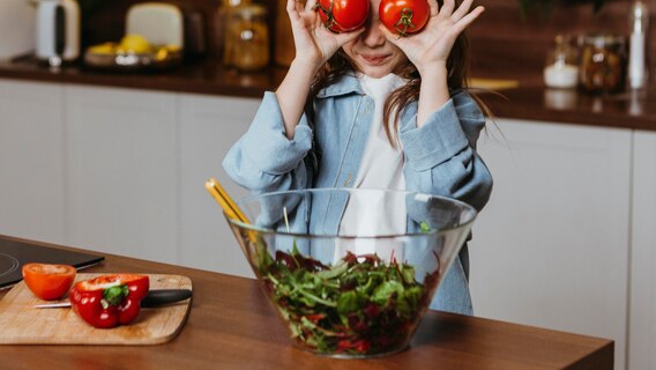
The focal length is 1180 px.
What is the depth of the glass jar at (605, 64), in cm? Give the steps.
Opposite edges: (602, 34), (602, 93)
Real size ≈ 15.6 cm
Size in the image = 93 - 34 = 59 px
Depth = focal length × real size / size in the image = 1180 × 15.6 / 59 = 312.0 cm
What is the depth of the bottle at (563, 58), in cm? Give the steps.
Opposite edges: (562, 34), (560, 89)
Real size ≈ 15.5 cm
Size in the image = √((562 - 560)² + (89 - 34)²) = 55 px
Depth = focal length × real size / size in the image = 1180 × 15.5 / 55 = 332.5 cm
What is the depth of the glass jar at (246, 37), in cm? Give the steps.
Opposite edges: (248, 5), (248, 71)
Real size ≈ 21.3 cm
Size in the image = 71 - 5 = 66 px
Depth = focal length × real size / size in the image = 1180 × 21.3 / 66 = 380.8 cm
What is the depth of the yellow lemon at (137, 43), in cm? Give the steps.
Opposite edges: (118, 44), (152, 47)
Real size ≈ 10.8 cm
Size in the image = √((152 - 118)² + (47 - 44)²) = 34 px
Depth = focal length × real size / size in the image = 1180 × 10.8 / 34 = 374.8 cm
